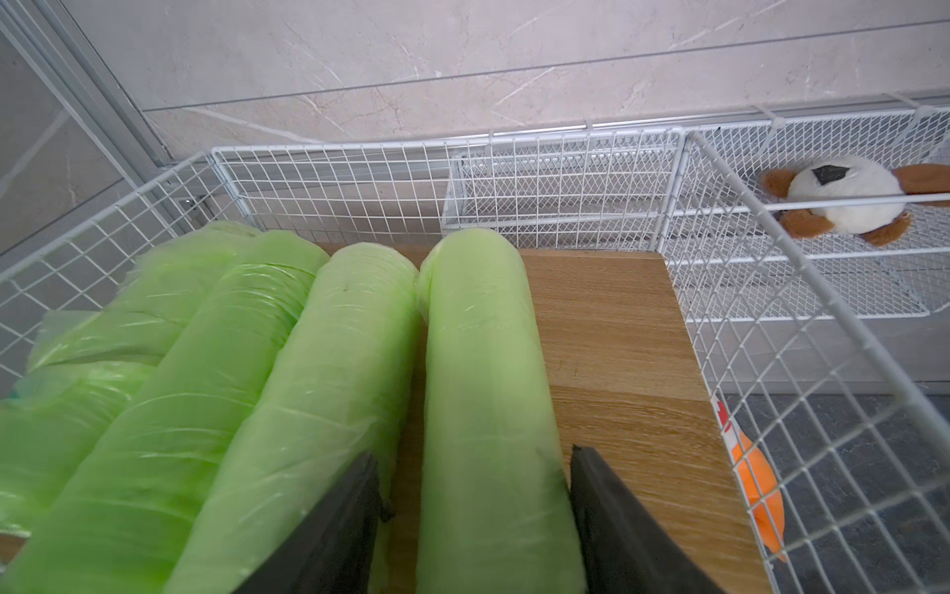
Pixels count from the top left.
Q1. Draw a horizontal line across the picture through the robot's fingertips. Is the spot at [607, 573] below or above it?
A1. below

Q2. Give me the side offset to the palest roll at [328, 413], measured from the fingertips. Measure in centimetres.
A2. left: 4.5 cm

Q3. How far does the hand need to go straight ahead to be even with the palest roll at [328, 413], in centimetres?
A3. 1.1 cm

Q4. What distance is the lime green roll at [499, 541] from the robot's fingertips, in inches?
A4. 0.9 in

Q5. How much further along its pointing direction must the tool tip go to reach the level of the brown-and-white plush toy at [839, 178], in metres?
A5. 0.191 m

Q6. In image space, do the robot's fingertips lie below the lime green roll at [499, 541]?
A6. no

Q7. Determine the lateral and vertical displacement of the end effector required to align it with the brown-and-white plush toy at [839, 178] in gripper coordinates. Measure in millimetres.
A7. right: 273 mm; up: 42 mm

